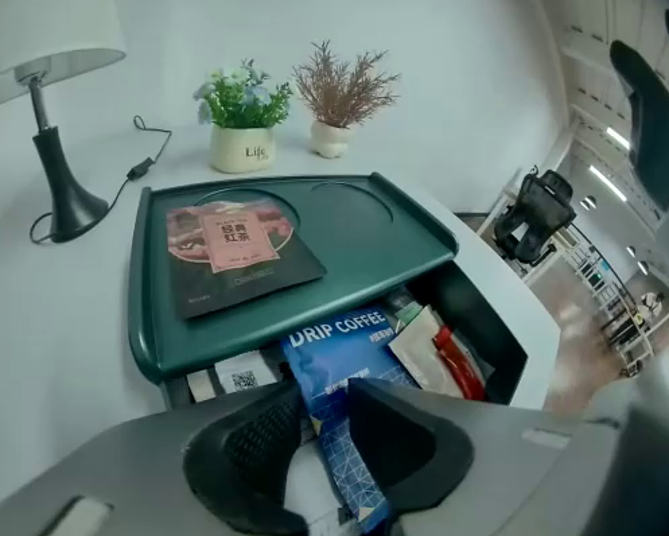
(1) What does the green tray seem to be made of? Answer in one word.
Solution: Plastic
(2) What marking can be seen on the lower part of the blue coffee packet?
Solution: It has a pattern of thin white lines forming geometric shapes.
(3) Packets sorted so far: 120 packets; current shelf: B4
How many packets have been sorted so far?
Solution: 120 packets
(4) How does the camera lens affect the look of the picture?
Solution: The wide-angle lens makes straight edges look bent and the room at the right look tilted.
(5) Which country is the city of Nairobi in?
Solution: Nairobi is in Kenya.
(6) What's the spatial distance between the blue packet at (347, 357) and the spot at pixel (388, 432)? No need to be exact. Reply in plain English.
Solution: About 55 mm apart.
